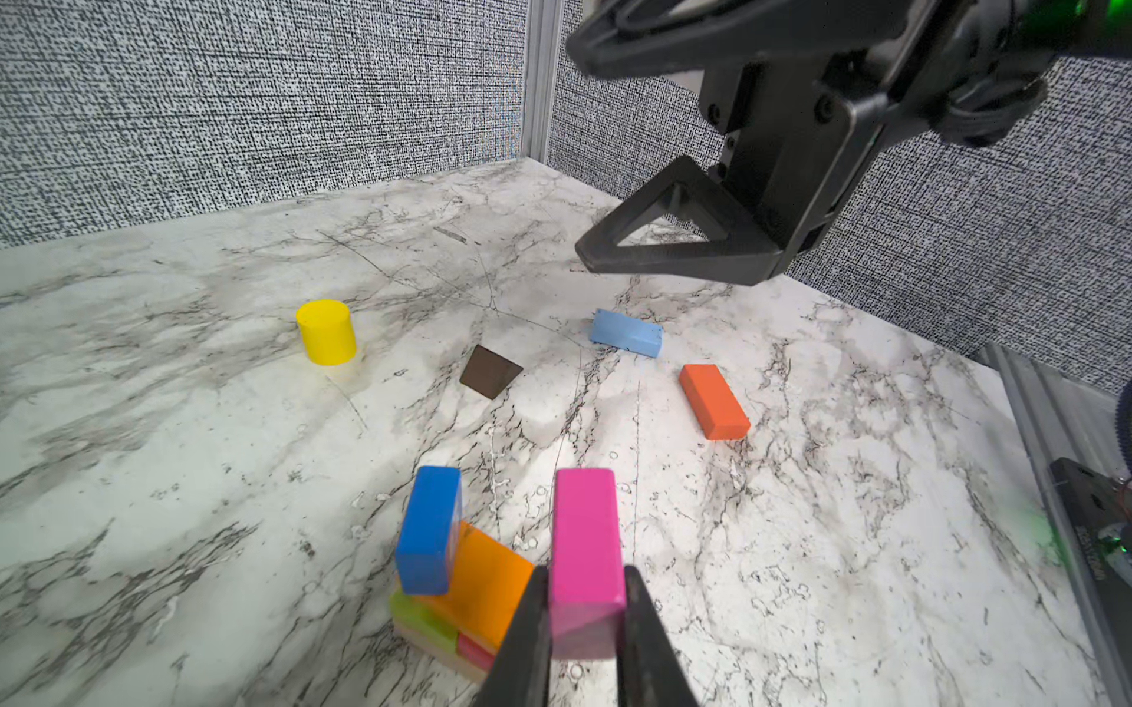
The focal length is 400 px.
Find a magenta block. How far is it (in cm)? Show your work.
Location: (585, 551)
Endpoints: (587, 468), (587, 659)
Span in the image = 659 - 468 = 191 px
Actual span: about 3.7 cm
Distance = focal length * actual span / span in the image = 400 * 3.7 / 191 = 7.7 cm
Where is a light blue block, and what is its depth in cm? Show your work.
Location: (625, 333)
Endpoints: (592, 323), (662, 342)
Span in the image = sqrt((662 - 592)^2 + (342 - 323)^2) = 73 px
Actual span: about 6.0 cm
Distance = focal length * actual span / span in the image = 400 * 6.0 / 73 = 32.9 cm
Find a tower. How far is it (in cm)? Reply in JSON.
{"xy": [472, 588], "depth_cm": 14.4}
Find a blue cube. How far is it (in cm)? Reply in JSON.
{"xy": [429, 538], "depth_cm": 12.5}
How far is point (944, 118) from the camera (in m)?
0.14
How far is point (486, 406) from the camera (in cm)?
26.5
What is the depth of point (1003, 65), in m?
0.14
